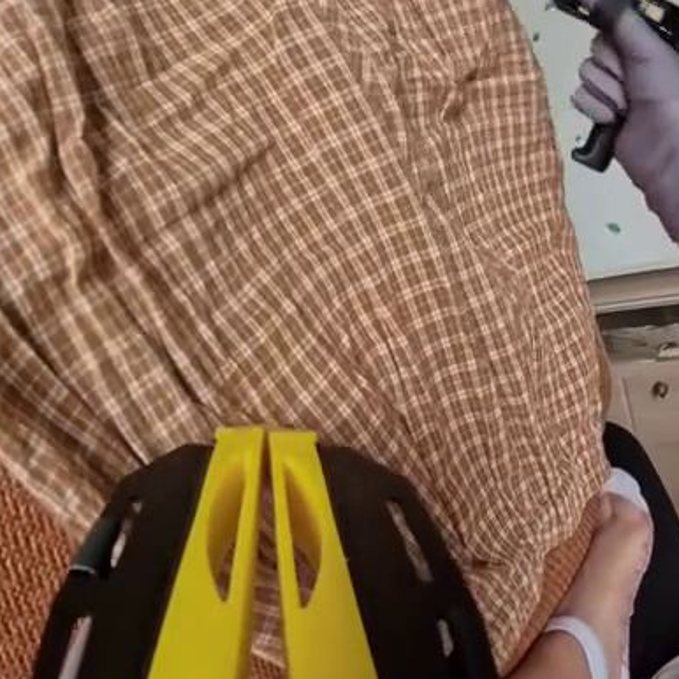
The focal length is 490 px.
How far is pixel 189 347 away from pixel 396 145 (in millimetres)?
215

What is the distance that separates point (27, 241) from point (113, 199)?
50mm

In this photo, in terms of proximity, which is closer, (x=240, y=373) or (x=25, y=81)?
(x=25, y=81)

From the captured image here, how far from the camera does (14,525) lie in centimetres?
17.6

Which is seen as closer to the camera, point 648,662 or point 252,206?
point 252,206

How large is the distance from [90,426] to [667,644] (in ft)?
2.567

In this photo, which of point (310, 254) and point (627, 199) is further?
point (627, 199)

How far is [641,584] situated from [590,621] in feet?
0.462

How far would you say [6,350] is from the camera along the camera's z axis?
6.91 inches

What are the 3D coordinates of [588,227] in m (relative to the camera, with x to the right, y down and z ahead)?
(1.019, -0.481, 1.916)

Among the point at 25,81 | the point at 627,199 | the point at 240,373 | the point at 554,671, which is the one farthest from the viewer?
the point at 627,199

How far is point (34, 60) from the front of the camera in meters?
0.193

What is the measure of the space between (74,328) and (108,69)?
14.9cm

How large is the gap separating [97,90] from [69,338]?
13.7 cm

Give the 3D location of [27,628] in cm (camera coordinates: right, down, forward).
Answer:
(-14.0, 12.7, 16.6)

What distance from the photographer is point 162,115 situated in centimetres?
25.9

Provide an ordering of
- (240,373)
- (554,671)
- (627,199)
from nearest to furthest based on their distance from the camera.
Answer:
(240,373) < (554,671) < (627,199)

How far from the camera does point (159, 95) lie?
26.0 cm

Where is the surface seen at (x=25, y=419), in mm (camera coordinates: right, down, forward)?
(-124, 28, 169)

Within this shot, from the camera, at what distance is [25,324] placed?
0.608ft

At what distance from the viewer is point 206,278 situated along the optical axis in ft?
0.851

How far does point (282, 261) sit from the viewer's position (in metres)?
0.300

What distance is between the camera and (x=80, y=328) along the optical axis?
0.664 ft
